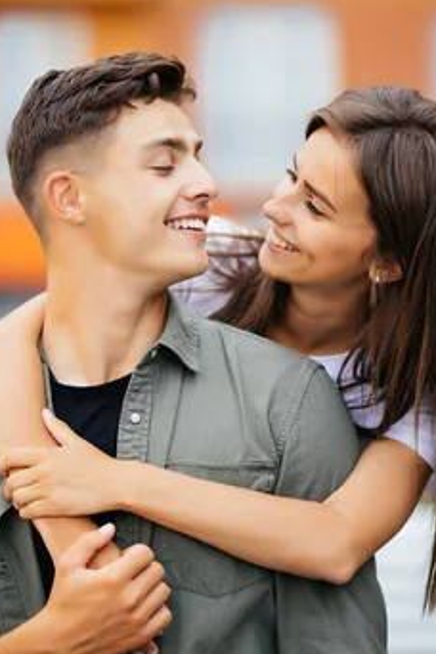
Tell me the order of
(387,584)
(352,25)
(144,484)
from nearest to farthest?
(144,484)
(387,584)
(352,25)

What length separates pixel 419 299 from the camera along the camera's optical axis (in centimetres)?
270

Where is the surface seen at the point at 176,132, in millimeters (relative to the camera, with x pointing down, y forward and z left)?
(-253, 2493, 54)

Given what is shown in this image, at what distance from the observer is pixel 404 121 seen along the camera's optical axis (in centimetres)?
276

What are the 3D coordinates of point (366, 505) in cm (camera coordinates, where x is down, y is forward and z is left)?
(23, 252, -19)

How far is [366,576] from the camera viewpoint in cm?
252

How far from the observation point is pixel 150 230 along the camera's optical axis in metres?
2.48

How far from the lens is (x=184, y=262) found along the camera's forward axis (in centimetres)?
247

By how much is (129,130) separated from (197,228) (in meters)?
0.16

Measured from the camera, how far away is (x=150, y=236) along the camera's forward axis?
2482mm

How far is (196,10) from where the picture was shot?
913 inches

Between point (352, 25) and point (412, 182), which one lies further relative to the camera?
point (352, 25)

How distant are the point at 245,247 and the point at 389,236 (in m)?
0.53

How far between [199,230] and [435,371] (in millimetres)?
412

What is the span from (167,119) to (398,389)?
0.51 meters

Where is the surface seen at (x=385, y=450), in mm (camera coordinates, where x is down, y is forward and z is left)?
(169, 2622, -229)

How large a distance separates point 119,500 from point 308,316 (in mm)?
682

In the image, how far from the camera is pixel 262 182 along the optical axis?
74.5 ft

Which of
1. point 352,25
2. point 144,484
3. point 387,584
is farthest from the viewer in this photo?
point 352,25

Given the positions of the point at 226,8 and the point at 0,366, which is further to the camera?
the point at 226,8

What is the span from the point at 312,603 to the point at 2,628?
40cm

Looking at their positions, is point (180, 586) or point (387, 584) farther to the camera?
point (387, 584)

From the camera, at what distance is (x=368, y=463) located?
259 cm
